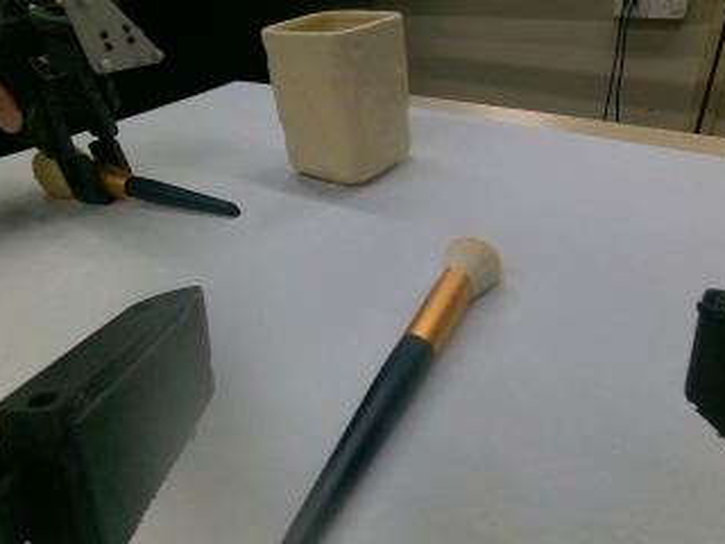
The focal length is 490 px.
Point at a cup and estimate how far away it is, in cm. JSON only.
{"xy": [334, 51], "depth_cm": 30.9}
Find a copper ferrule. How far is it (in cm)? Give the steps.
Position in the image: (433, 323)
Endpoints: (426, 297), (461, 319)
Size in the image = sqrt((461 - 426)**2 + (319 - 297)**2) = 41 px
True size ~ 1.9 cm
Depth = focal length * true size / size in the image = 490 * 1.9 / 41 = 22.7 cm
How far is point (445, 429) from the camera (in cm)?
18.9
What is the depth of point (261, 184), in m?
0.387
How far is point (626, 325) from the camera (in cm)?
22.7
